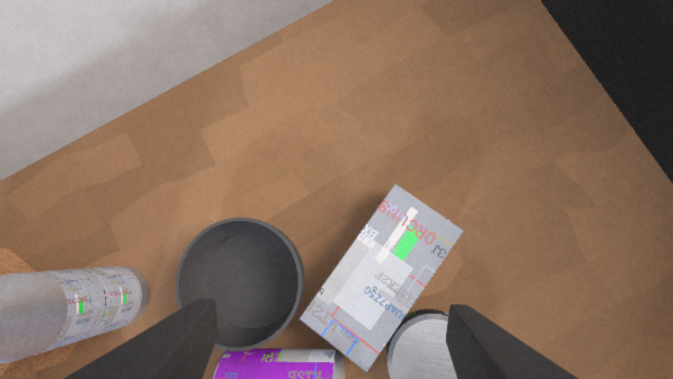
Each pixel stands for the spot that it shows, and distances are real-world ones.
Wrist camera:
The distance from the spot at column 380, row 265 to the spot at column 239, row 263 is 150 mm.
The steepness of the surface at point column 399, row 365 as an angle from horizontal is 0°.
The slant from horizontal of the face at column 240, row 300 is 0°.
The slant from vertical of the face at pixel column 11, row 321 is 27°.
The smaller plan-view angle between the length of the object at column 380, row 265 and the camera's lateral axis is 54°.
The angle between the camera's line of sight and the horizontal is 80°.
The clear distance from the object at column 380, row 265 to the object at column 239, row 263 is 5 mm.
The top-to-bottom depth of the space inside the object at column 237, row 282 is 43 mm.
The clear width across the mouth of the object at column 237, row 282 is 112 mm.
